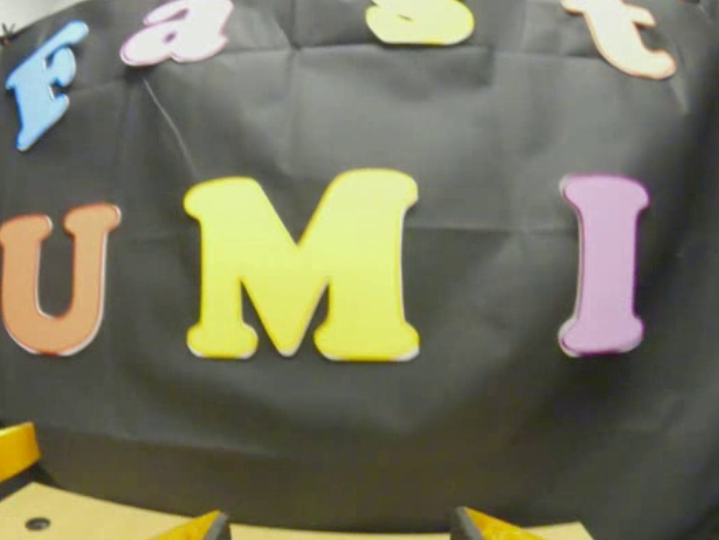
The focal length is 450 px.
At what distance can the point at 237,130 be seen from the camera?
0.68 m

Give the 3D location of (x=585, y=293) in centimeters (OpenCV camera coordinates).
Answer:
(34.7, 2.9, 61.9)

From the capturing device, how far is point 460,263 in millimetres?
638

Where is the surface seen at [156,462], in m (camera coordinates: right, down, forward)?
(-0.347, 0.362, 0.632)

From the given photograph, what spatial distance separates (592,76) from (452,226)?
0.45 metres

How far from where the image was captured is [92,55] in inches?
29.04

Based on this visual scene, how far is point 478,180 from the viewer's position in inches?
25.62

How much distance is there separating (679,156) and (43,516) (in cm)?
142.0

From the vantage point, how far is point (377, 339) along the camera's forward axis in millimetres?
637

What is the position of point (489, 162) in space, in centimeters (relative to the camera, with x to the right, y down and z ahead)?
(20.0, -19.4, 65.3)

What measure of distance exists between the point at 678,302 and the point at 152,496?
3.290 ft

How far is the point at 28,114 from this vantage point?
738 mm

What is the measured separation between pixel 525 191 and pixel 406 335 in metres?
0.31

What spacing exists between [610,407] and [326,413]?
461 millimetres

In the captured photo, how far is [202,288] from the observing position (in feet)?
2.16

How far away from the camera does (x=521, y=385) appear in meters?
0.61

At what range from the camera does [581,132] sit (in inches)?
25.63

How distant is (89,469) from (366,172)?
0.78 metres
